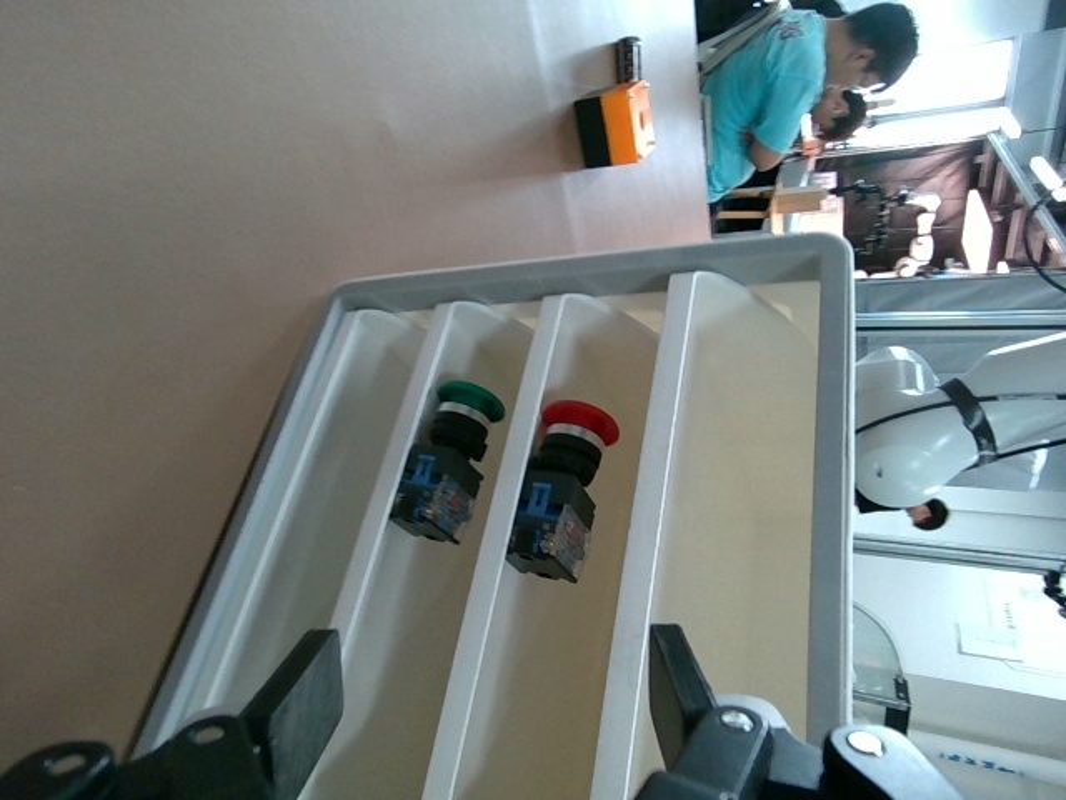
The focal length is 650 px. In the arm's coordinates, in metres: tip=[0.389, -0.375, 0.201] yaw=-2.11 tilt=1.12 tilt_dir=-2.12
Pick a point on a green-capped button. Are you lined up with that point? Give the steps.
Green-capped button: pixel (448, 464)
Going straight down, the gripper lands at: (41, 549)
Offset right in the picture ≈ 0.123 m
Offset up in the picture ≈ 0.020 m
Picture right, in the arm's axes = (cos(yaw), sin(yaw)) = (cos(-2.11), sin(-2.11)) = (-0.513, -0.858)
Picture up, in the arm's axes = (-sin(yaw), cos(yaw)) = (0.858, -0.513)
Move = offset right × picture right + offset up × picture up = 0.123 × (-0.513, -0.858) + 0.020 × (0.858, -0.513) = (-0.046, -0.116) m
New position = tip + move = (0.389, -0.375) + (-0.046, -0.116) = (0.343, -0.491) m
Length of the move = √((-0.046)² + (-0.116)²) = 0.125 m
Lined up (within 0.02 m)? 0.125 ≥ 0.02, so no
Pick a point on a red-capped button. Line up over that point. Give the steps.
Red-capped button: pixel (562, 494)
Going straight down, the gripper lands at: (41, 549)
Offset right in the picture ≈ 0.116 m
Offset up in the picture ≈ 0.012 m
Picture right, in the arm's axes = (cos(yaw), sin(yaw)) = (cos(-2.11), sin(-2.11)) = (-0.513, -0.858)
Picture up, in the arm's axes = (-sin(yaw), cos(yaw)) = (0.858, -0.513)
Move = offset right × picture right + offset up × picture up = 0.116 × (-0.513, -0.858) + 0.012 × (0.858, -0.513) = (-0.049, -0.106) m
New position = tip + move = (0.389, -0.375) + (-0.049, -0.106) = (0.340, -0.481) m
Length of the move = √((-0.049)² + (-0.106)²) = 0.117 m
Lined up before the move (within 0.02 m)? 0.117 ≥ 0.02, so no
